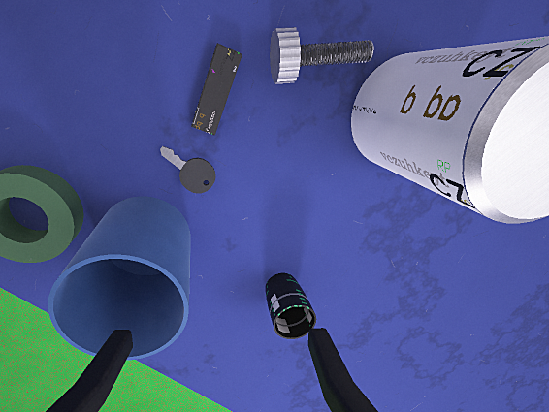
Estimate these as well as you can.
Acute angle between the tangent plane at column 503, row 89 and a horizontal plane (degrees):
46
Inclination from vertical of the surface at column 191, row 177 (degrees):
90
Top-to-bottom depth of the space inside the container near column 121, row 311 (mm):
77
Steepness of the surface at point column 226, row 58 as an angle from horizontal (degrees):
0
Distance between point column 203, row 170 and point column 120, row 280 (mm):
99
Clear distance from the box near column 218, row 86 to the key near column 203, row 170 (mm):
19
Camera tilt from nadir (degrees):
25
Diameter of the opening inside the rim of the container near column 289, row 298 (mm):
30
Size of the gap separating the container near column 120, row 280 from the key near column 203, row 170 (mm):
17
